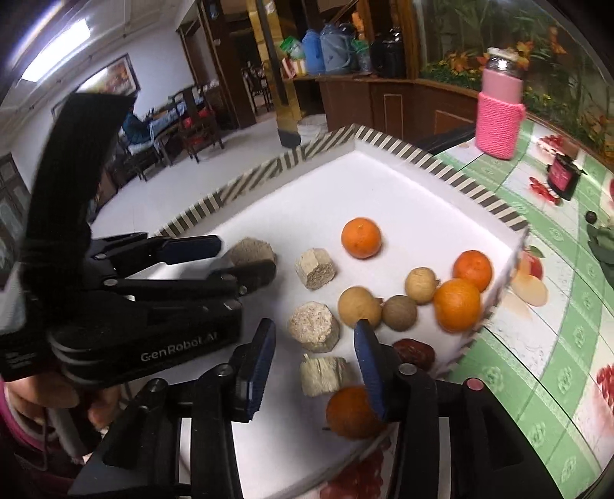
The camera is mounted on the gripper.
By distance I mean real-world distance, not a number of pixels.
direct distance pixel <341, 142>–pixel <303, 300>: 19 centimeters
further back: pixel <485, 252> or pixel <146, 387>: Pixel <485, 252>
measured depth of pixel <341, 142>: 25 centimeters
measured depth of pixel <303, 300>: 16 centimeters
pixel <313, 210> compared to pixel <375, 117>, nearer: Pixel <313, 210>
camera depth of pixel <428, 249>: 17 centimeters
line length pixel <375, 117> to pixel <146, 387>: 145 centimeters
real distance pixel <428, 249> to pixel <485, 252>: 6 centimeters
